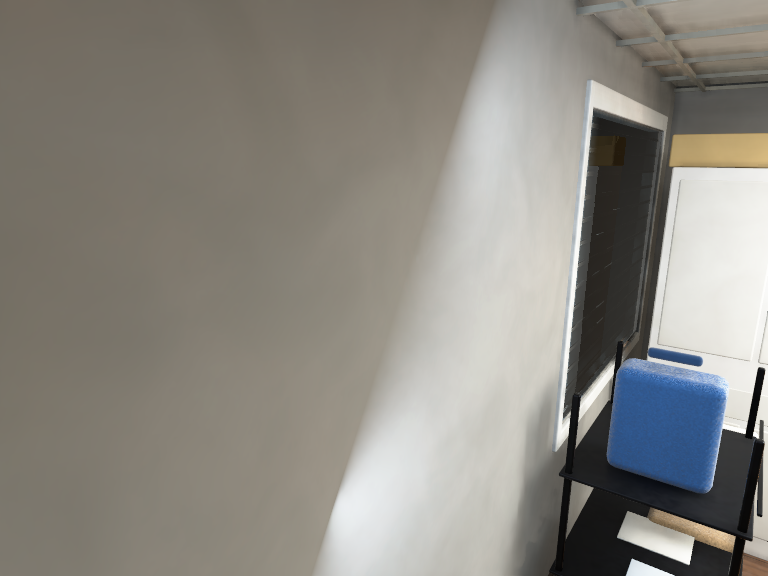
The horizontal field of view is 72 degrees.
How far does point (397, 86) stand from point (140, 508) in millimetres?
843

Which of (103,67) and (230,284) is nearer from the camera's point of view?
(103,67)

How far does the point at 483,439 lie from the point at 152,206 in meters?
1.335

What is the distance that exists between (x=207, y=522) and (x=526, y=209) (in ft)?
4.310

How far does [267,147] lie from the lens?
79.2 cm

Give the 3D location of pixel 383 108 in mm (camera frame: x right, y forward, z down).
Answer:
(-1, 1012, -344)

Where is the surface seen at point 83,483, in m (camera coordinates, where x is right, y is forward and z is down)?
(-0.361, 0.635, 0.235)

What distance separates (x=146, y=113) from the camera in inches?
24.91

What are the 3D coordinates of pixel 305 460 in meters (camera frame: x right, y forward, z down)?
(-0.144, 0.972, 0.317)

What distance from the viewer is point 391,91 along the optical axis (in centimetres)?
102.5

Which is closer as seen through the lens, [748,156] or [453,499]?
[453,499]

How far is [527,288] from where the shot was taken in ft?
5.990

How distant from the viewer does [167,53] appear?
643mm

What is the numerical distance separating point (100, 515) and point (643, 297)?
3.886 meters

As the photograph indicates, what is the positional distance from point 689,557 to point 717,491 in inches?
18.52

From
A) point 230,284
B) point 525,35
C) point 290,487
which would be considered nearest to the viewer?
point 230,284

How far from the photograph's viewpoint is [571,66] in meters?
1.868

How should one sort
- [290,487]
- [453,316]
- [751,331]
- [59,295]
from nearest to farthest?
[59,295], [290,487], [453,316], [751,331]

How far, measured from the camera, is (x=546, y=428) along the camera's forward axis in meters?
2.282

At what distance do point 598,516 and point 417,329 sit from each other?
180.8 cm

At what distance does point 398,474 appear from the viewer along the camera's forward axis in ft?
4.158

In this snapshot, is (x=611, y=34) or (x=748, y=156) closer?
(x=611, y=34)

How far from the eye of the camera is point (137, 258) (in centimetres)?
65.0
